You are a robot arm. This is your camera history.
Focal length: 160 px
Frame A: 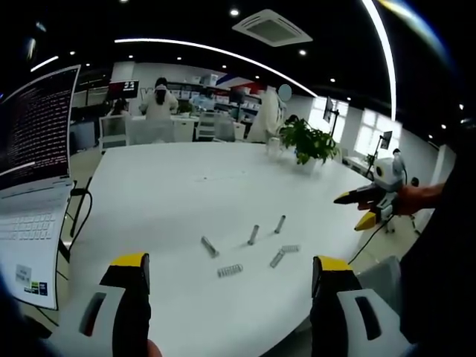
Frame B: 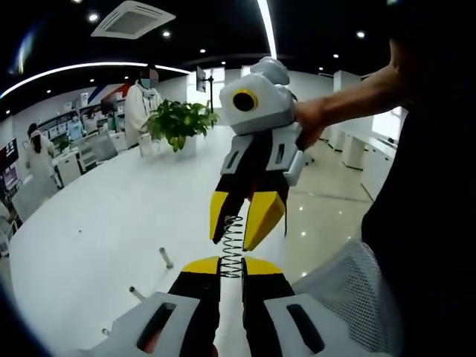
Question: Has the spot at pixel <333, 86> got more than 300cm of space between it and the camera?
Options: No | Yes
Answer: Yes

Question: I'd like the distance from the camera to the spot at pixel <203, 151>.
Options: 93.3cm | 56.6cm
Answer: 93.3cm

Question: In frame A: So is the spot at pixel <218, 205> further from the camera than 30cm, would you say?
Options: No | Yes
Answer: Yes

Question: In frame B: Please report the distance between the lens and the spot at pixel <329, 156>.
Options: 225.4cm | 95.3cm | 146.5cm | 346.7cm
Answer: 346.7cm

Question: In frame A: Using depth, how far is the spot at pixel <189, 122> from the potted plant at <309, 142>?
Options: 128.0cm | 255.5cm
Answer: 255.5cm

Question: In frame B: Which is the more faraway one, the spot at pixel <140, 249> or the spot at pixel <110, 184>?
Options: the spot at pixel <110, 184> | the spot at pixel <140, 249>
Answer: the spot at pixel <110, 184>

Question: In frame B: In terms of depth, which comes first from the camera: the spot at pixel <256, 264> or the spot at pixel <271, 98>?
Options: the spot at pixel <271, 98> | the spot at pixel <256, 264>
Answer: the spot at pixel <256, 264>

